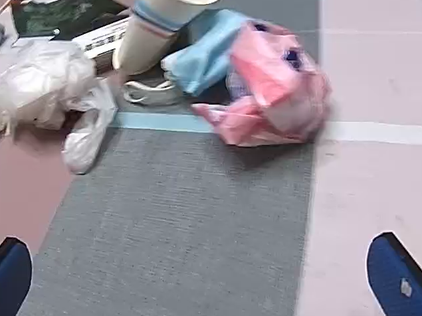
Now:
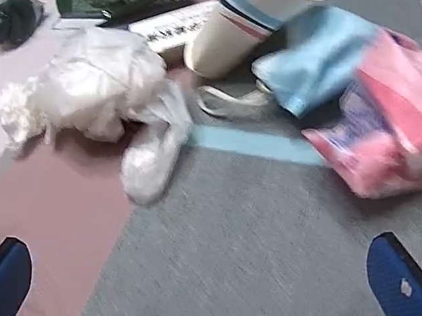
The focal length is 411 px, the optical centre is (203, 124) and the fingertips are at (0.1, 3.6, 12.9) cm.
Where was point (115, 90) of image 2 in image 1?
[56, 86]
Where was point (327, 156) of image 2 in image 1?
[210, 120]
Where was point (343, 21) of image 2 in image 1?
[229, 19]
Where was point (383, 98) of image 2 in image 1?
[246, 72]
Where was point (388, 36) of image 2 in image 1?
[250, 25]
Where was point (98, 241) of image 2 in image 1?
[47, 204]
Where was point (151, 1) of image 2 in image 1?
[92, 18]
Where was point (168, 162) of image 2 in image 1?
[98, 139]
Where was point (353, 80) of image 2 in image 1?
[230, 63]
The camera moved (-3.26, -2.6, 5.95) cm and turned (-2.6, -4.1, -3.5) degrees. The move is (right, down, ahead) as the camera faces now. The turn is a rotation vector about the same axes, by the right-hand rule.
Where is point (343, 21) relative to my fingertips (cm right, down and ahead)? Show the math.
Match in image 1: (229, 19)
Lens distortion: too large to triangulate
Depth by eye ≈ 20.2 cm
Right of the camera ≈ 7.4 cm
Down from the camera ≈ -5.4 cm
From the fingertips = (right, down, depth) - fingertips = (7.4, -5.4, 20.2) - (0.1, 3.6, 12.9) = (7.3, -9.0, 7.3) cm
Between the fingers? no
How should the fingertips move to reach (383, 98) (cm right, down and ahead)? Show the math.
Match in image 1: (246, 72)
Lens distortion: too large to triangulate
Depth by eye ≈ 15.5 cm
Right of the camera ≈ 7.3 cm
Down from the camera ≈ -1.1 cm
From the fingertips = (right, down, depth) - fingertips = (7.3, -1.1, 15.5) - (0.1, 3.6, 12.9) = (7.2, -4.7, 2.6) cm
Between the fingers? no
